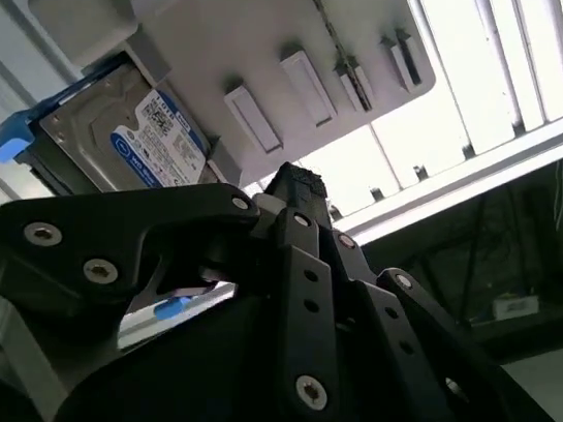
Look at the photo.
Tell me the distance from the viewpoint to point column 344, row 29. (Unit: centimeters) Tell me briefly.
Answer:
Close to 27.8 centimetres.
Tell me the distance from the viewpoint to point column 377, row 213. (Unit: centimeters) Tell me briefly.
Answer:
Close to 36.6 centimetres.
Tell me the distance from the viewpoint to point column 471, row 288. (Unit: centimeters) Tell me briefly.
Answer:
Close to 145.5 centimetres.
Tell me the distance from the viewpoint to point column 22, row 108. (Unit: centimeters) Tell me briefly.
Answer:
Close to 31.4 centimetres.
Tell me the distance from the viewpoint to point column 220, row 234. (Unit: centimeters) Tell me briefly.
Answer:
Close to 10.6 centimetres.
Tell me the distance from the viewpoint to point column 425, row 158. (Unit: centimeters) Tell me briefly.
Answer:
Close to 33.8 centimetres.
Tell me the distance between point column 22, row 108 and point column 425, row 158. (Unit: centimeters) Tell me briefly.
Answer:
About 32.4 centimetres.
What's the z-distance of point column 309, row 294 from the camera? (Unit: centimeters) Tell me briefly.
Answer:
Maybe 8.6 centimetres.
